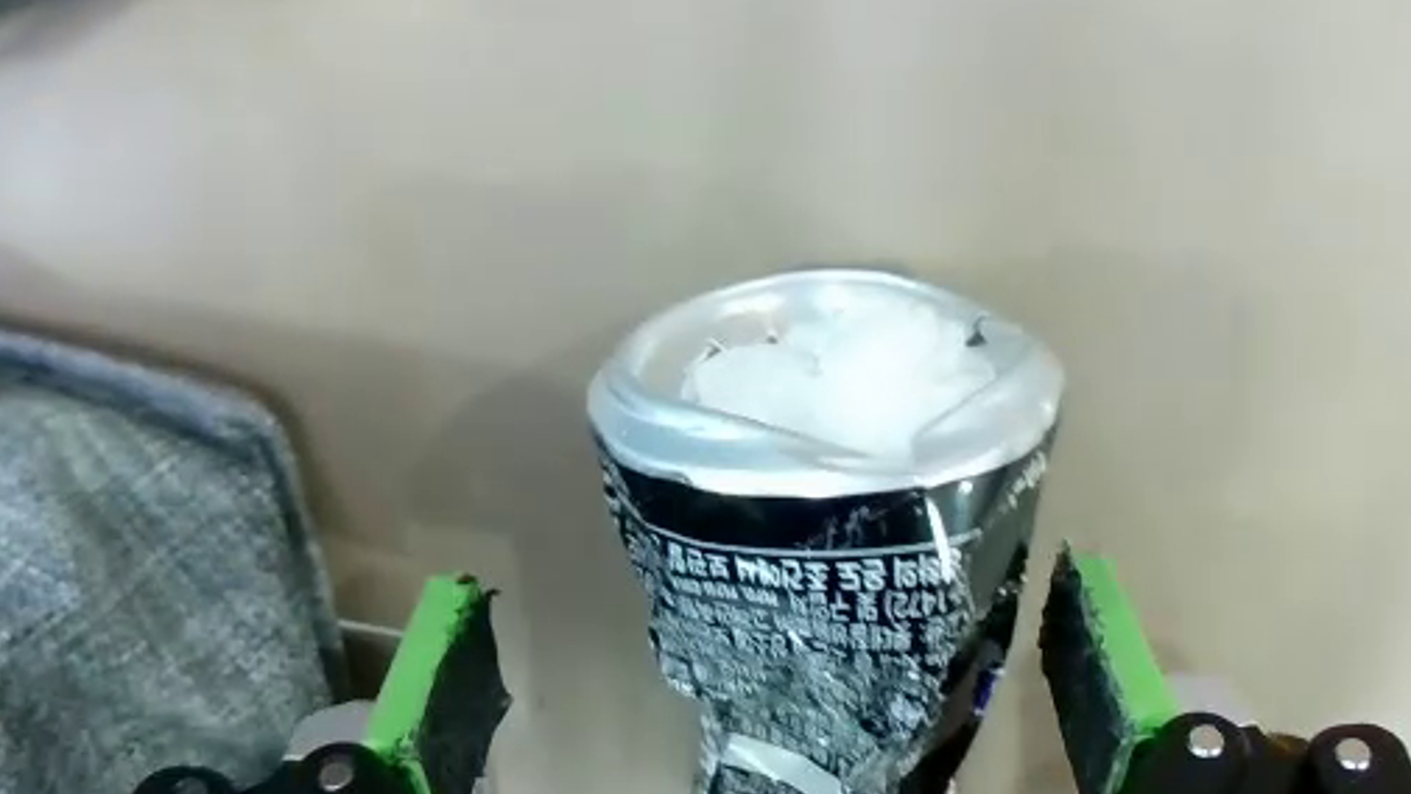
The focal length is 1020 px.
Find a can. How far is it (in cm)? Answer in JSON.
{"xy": [834, 588], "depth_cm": 11.0}
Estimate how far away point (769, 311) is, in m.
0.127
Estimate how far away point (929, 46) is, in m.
0.136
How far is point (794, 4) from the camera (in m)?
0.136
